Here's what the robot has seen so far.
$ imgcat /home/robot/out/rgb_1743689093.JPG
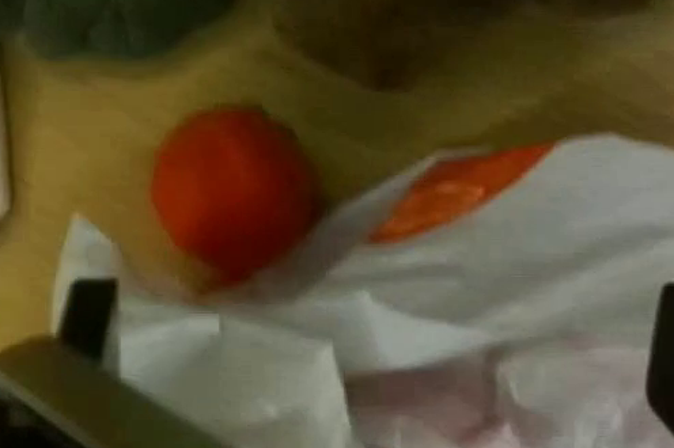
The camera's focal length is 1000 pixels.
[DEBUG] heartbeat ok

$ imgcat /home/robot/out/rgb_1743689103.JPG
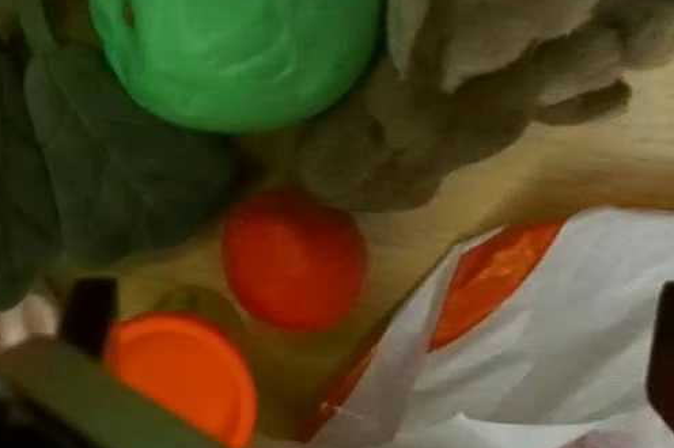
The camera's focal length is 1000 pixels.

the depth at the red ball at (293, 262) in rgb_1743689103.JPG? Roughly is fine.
~12 inches

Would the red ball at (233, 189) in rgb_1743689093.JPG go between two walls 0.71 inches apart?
no

